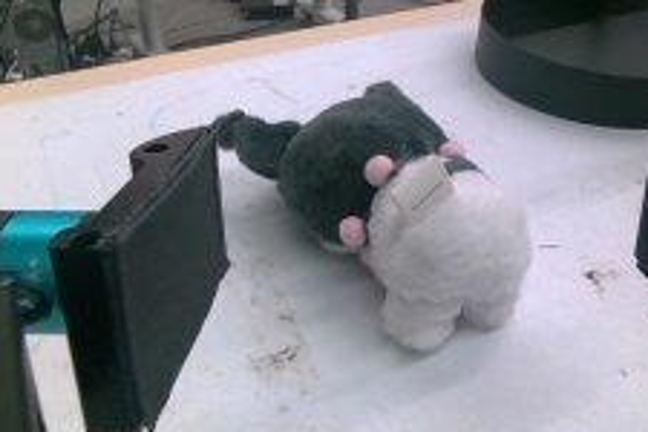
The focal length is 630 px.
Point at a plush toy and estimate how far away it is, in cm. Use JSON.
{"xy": [393, 197], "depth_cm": 19.4}
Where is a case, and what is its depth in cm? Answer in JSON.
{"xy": [629, 47], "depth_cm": 42.5}
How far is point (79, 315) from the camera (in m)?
0.073
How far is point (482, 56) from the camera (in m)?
0.374
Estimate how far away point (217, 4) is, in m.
2.292
